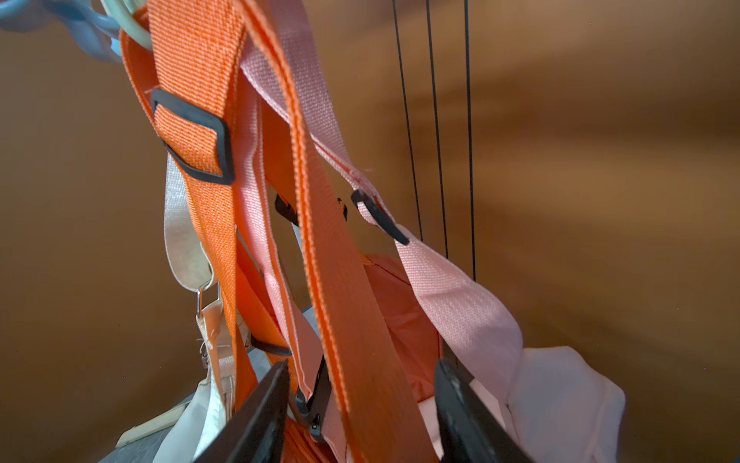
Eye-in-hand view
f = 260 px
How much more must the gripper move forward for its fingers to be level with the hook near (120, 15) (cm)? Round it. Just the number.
7
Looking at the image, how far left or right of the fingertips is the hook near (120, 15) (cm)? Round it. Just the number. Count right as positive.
-10
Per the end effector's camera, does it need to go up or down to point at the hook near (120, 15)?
up
